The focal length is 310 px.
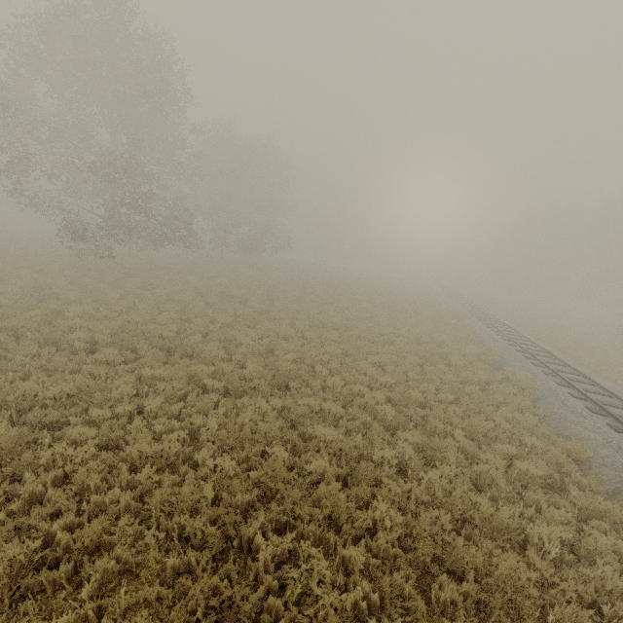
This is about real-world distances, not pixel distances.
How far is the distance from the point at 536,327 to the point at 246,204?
1364 inches

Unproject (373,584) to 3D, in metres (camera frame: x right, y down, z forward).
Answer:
(0.89, 3.93, 4.48)

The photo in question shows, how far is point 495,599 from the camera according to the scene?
437 centimetres

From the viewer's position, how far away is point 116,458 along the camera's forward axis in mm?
6309

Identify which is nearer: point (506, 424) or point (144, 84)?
point (506, 424)

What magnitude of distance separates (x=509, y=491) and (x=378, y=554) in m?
3.68

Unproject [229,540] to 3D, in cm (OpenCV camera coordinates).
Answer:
(-127, 354, 481)

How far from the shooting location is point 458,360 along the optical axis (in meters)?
14.8

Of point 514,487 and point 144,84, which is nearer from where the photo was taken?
point 514,487

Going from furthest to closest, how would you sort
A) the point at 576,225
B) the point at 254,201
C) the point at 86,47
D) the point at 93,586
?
the point at 576,225
the point at 254,201
the point at 86,47
the point at 93,586

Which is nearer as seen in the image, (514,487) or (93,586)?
(93,586)

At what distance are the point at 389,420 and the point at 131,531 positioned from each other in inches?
256

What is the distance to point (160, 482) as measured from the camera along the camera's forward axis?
19.7ft

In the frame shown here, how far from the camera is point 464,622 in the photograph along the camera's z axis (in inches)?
179

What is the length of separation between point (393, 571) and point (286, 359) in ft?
24.7

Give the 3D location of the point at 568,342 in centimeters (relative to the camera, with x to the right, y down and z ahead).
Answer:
(2099, 250, 2539)

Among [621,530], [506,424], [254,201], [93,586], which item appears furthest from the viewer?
[254,201]

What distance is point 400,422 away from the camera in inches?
360

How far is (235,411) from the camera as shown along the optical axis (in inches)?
318

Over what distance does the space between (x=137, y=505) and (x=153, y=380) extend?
4577 mm

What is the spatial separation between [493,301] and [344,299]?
2924 centimetres

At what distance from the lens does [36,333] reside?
1088 cm
